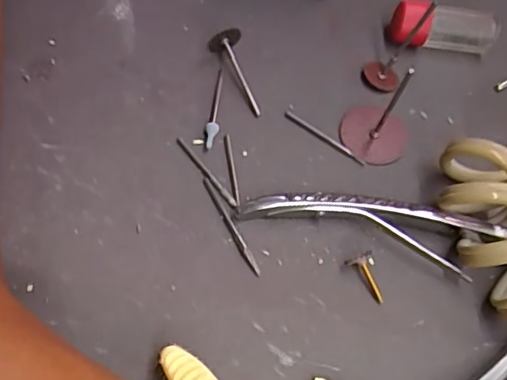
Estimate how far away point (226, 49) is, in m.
0.245
